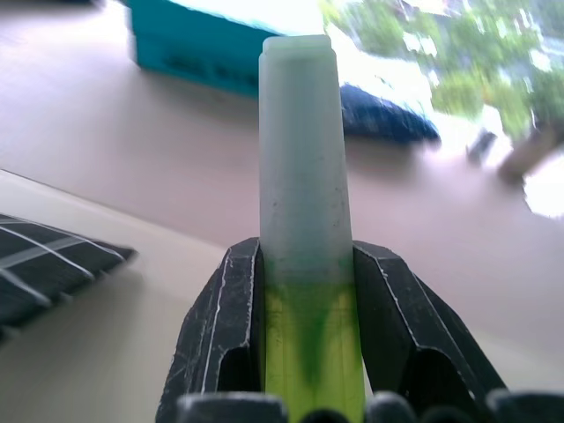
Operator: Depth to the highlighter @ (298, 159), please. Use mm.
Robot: 89 mm.
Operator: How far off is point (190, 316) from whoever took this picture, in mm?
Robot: 63 mm.
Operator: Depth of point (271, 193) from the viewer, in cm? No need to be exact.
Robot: 9 cm.
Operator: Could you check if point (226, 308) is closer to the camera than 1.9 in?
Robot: No.
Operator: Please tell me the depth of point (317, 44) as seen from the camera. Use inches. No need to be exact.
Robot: 4 in.
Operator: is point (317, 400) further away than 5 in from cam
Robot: No.
